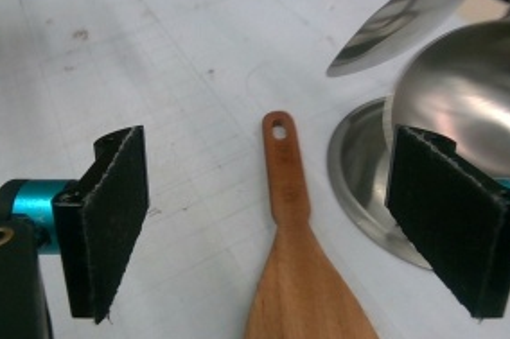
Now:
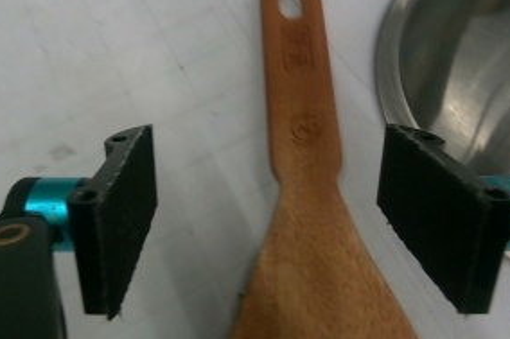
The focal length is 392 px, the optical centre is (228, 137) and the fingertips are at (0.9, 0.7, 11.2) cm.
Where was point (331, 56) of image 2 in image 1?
[302, 158]
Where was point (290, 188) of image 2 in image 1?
[283, 223]
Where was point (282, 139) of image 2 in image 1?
[277, 199]
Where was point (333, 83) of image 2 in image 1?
[304, 172]
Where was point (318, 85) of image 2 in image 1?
[296, 172]
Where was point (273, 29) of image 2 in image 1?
[270, 145]
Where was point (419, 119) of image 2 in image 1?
[358, 199]
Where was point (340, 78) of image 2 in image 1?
[308, 170]
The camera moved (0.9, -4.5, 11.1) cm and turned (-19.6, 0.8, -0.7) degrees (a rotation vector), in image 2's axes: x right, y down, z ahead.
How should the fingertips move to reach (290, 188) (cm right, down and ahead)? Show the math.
Same point in image 1: (283, 223)
Lens distortion: small
With the camera's turn undone = (283, 223) rotated by (19.6, -0.8, 0.7) degrees = (276, 88)
Disparity in y = 88 − 188 = -100 px
Pixels from centre = 88 − 137 = -49 px
Depth = (focal length × move down − pixels from centre × move ahead) ÷ disparity = (392 × (-4.5) − (-49) × 11.1) ÷ (-100) = (-1764 − (-543.9)) ÷ (-100) = -1220.1 ÷ (-100) = 12.2 cm
Right of the camera = (x − centre x) × depth ÷ focal length = (290 − 228) × 12.2 ÷ 392 = 1.9 cm
Down from the camera = (y − centre y) × depth ÷ focal length = (188 − 137) × 12.2 ÷ 392 = 1.6 cm
Offset = (right, down, depth) − fingertips = (1.9, 1.6, 12.2) − (0.9, 0.7, 11.2) = (1.0, 0.9, 1.0) cm
Between the fingers? maybe
